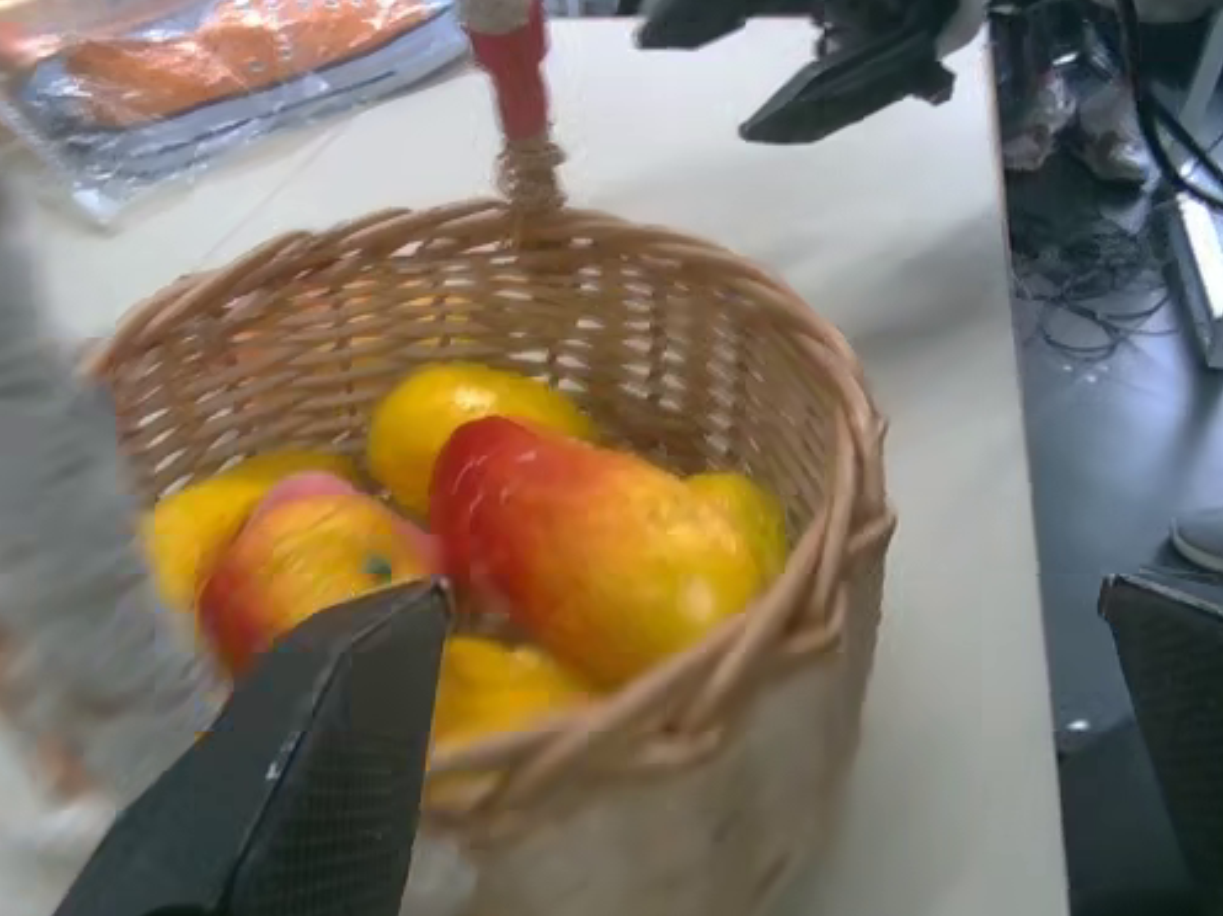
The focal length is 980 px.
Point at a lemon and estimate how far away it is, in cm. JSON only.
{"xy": [439, 397], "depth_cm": 27.5}
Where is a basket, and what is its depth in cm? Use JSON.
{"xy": [631, 831], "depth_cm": 15.3}
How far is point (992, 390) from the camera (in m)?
0.362
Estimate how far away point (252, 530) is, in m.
0.209
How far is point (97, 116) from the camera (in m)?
0.526
